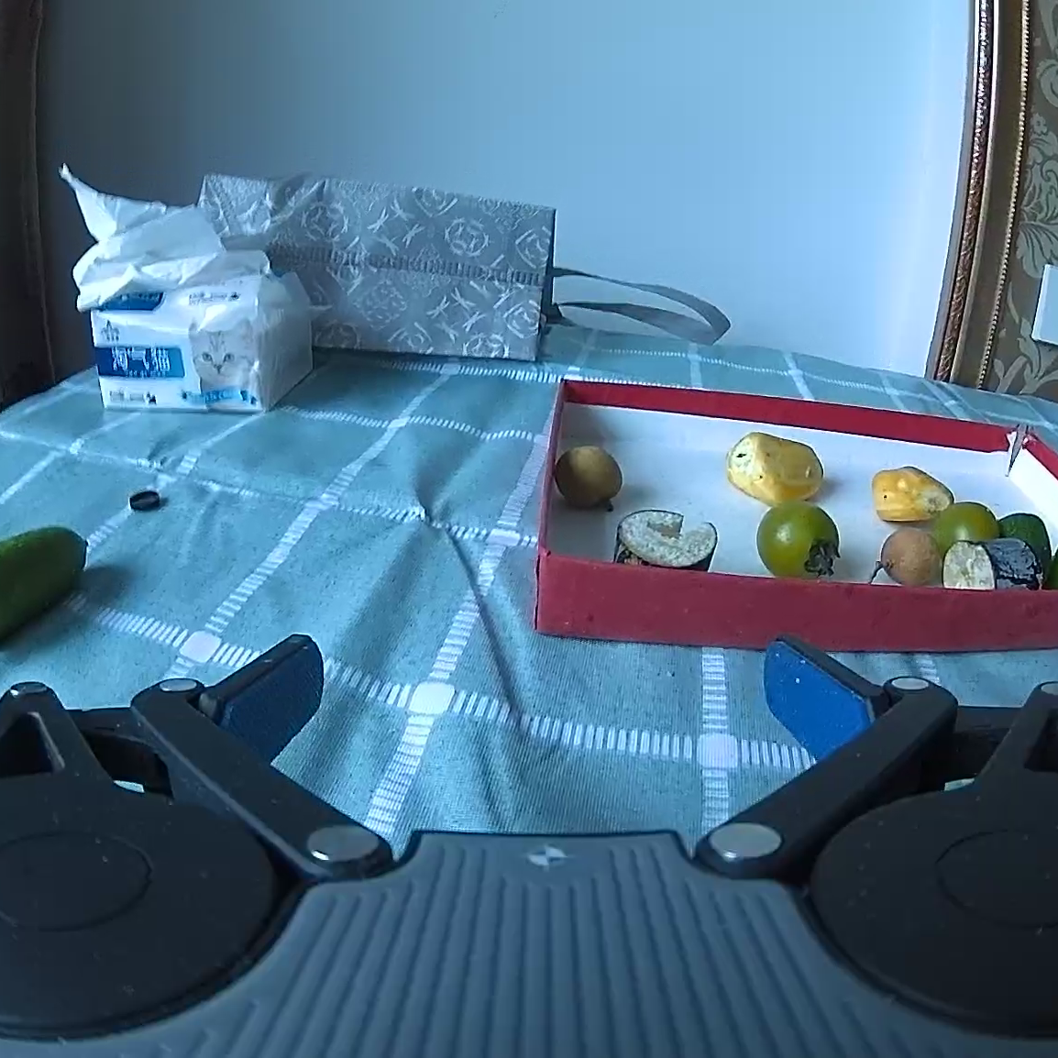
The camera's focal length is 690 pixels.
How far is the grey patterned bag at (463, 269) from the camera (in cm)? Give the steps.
Physical span ≈ 11.7 cm
Edge pixels: (453, 355), (472, 196)
Span in the image = √((472 - 453)² + (355 - 196)²) = 160 px
Depth = focal length · physical span / span in the image = 690 · 11.7 / 160 = 50.5 cm
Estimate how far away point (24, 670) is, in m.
0.186
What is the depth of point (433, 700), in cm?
20.4
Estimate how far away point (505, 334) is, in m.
0.489
